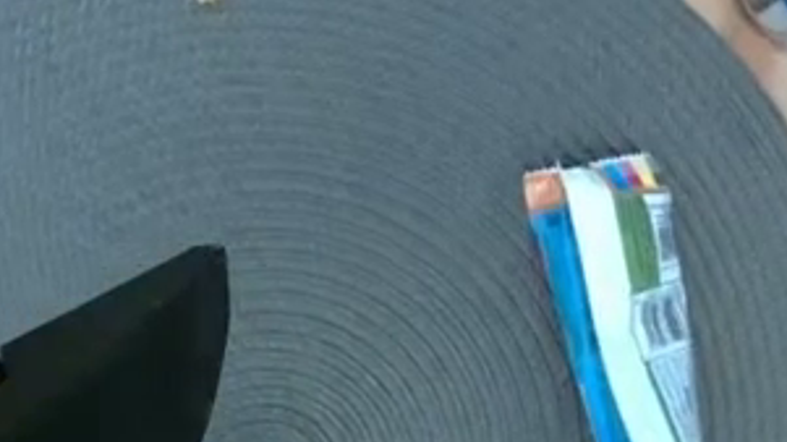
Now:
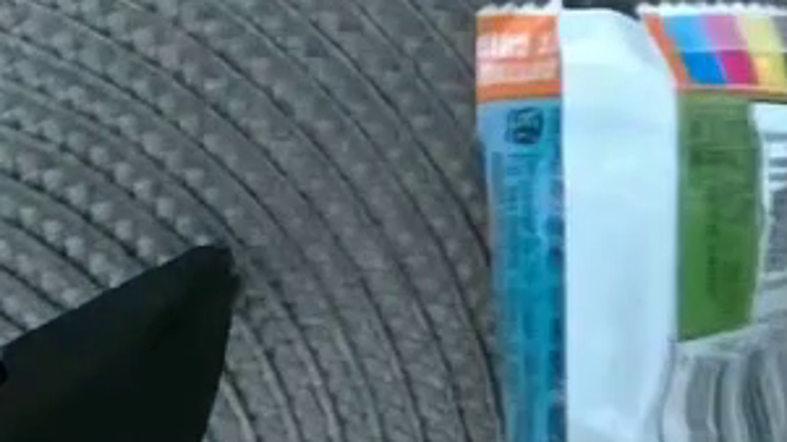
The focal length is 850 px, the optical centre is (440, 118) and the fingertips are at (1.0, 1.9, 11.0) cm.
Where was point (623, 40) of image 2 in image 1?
[588, 178]
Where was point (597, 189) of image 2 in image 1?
[590, 240]
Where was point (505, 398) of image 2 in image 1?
[565, 337]
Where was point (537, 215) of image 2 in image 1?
[566, 255]
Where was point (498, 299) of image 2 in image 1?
[553, 295]
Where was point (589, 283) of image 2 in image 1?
[594, 278]
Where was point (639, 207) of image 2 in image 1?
[607, 244]
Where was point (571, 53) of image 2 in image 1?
[568, 186]
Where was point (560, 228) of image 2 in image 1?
[578, 258]
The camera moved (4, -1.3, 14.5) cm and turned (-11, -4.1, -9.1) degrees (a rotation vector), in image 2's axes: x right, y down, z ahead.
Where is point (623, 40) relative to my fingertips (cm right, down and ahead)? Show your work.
Same point in image 1: (588, 178)
Lens distortion: small, but the shift is too small to rely on once the turn is undone
Depth ≈ 10.0 cm
Right of the camera = (x - centre x) × depth / focal length = (623 - 440) × 10.0 / 850 = 2.2 cm
Down from the camera = (y - centre y) × depth / focal length = (40 - 118) × 10.0 / 850 = -0.9 cm
Offset = (right, down, depth) - fingertips = (2.2, -0.9, 10.0) - (1.0, 1.9, 11.0) = (1.2, -2.8, -1.0) cm
Between the fingers? no
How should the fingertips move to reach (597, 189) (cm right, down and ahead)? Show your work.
Same point in image 1: (590, 240)
Lens distortion: small
Corrected for the turn = (590, 240) rotated by (11, 4.1, 9.1) degrees = (643, 104)
Parallax in y = 104 - 189 = -85 px
Pixels from centre = 104 - 118 = -14 px
Depth = (focal length × move down - pixels from centre × move ahead) / parallax = (850 × (-1.3) - (-14) × 14.5) / (-85) = (-1105 - (-203)) / (-85) = -902 / (-85) = 10.6 cm
Right of the camera = (x - centre x) × depth / focal length = (597 - 440) × 10.6 / 850 = 2.0 cm
Down from the camera = (y - centre y) × depth / focal length = (189 - 118) × 10.6 / 850 = 0.9 cm
Offset = (right, down, depth) - fingertips = (2.0, 0.9, 10.6) - (1.0, 1.9, 11.0) = (1.0, -1.0, -0.4) cm
Between the fingers? maybe
